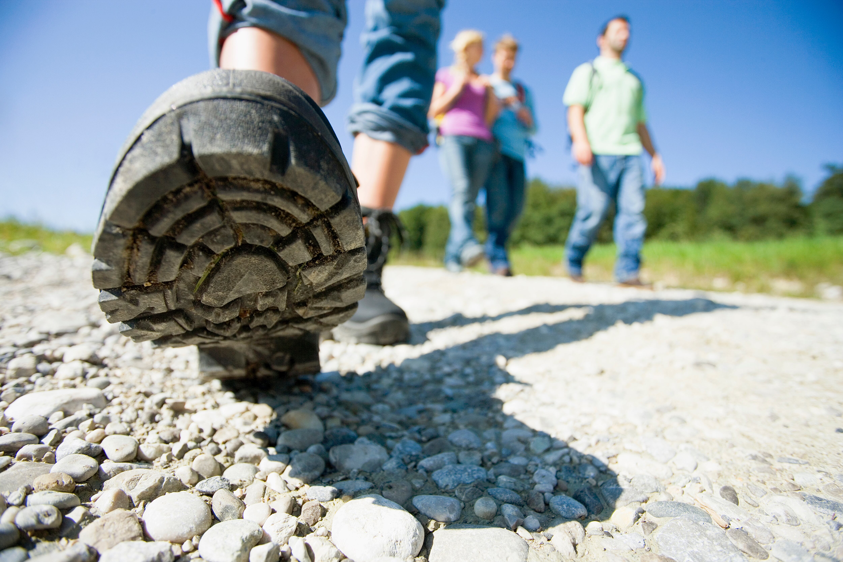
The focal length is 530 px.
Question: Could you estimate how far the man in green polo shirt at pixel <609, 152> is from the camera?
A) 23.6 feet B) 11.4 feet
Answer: B

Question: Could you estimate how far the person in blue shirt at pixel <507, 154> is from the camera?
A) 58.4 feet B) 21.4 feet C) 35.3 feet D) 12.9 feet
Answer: D

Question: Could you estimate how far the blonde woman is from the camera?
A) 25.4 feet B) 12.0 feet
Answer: B

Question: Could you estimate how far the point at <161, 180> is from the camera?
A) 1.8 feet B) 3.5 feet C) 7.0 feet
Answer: B

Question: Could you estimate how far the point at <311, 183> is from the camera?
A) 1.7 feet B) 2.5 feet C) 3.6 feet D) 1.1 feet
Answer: C

